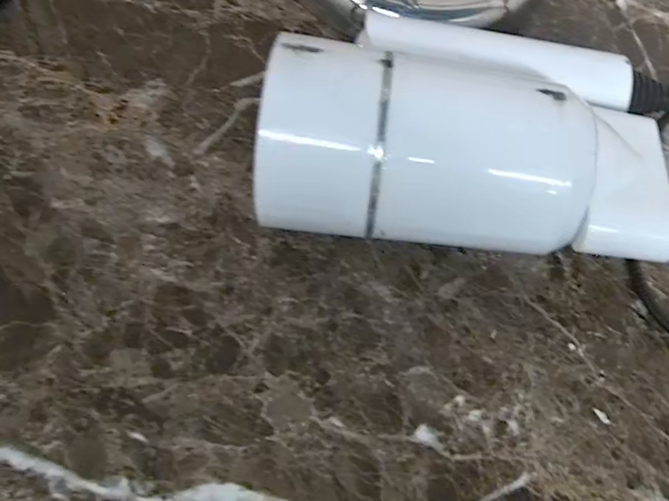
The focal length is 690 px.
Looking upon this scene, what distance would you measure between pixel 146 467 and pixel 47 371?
0.05 metres

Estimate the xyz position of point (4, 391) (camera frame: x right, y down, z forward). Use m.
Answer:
(-0.099, 0.041, 0.270)

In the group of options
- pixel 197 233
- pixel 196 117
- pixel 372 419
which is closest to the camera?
pixel 372 419

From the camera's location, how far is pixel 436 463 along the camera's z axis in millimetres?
255

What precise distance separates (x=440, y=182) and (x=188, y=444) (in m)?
0.12

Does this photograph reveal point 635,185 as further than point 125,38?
No

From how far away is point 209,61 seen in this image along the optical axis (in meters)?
0.32

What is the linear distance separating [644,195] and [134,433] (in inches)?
7.63

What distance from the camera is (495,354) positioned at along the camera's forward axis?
270 millimetres

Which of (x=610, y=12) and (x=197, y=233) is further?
(x=610, y=12)

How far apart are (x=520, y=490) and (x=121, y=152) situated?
0.20m

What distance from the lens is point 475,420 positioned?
260 mm

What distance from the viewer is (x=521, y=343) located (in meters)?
0.27

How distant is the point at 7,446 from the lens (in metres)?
0.26

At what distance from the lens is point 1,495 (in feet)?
0.84

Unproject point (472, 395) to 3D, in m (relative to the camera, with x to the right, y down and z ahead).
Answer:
(0.054, 0.052, 0.264)

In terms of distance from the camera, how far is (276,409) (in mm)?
264

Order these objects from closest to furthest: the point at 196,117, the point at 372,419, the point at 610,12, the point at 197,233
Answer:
the point at 372,419 → the point at 197,233 → the point at 196,117 → the point at 610,12

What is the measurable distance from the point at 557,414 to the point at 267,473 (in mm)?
105

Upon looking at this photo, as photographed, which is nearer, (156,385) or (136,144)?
(156,385)

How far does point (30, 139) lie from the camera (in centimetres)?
30.7

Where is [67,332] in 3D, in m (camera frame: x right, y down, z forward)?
(-0.084, 0.025, 0.277)

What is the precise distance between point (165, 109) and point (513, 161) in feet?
0.50
